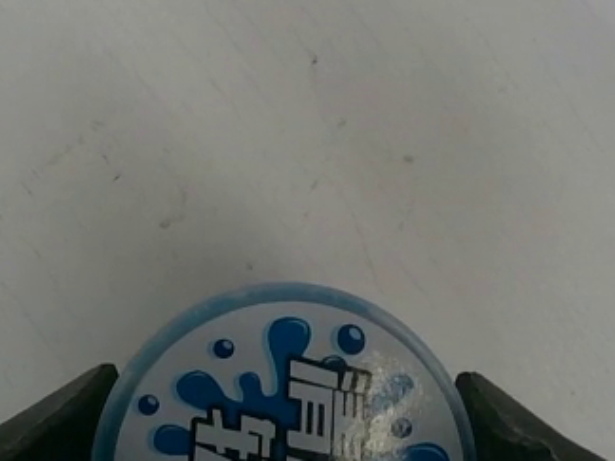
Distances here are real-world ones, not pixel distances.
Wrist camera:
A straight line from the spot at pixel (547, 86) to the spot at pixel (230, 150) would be 91 mm long.
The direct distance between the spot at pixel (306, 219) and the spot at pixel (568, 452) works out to 111 mm.
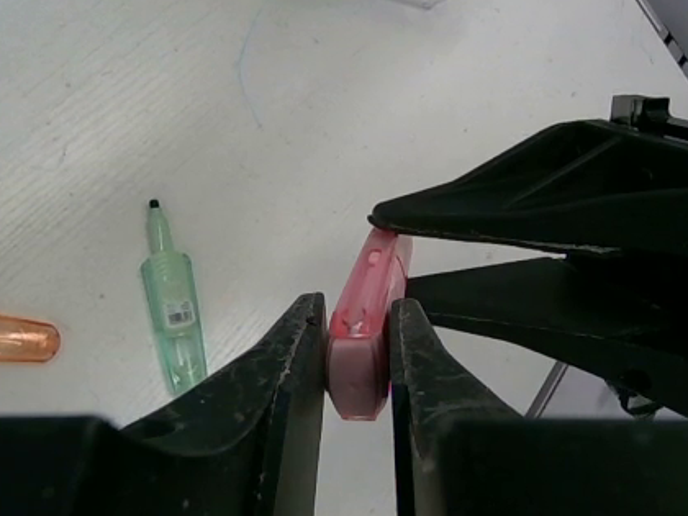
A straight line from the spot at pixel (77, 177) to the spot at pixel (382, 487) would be 275 mm long.
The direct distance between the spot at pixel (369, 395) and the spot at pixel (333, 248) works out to 301 mm.
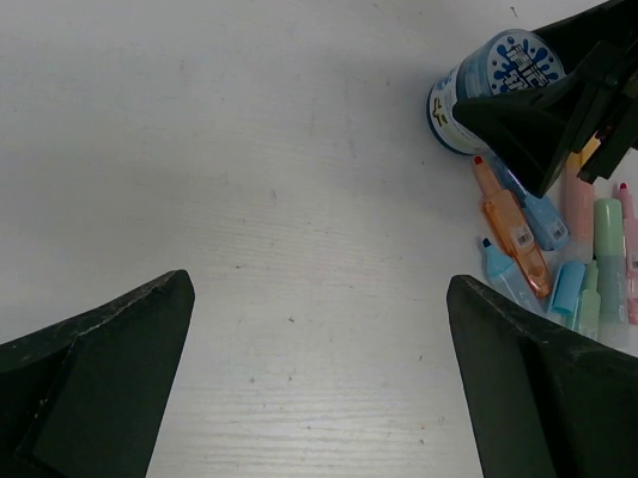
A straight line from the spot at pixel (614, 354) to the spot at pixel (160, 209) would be 250 mm long.
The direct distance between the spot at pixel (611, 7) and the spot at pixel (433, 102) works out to 115 mm.
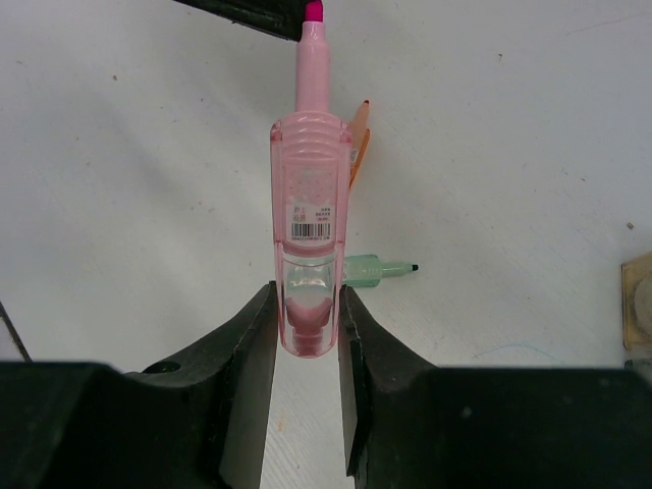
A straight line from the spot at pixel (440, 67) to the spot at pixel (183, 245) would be 310 mm long.
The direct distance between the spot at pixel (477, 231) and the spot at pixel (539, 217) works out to 57 mm.
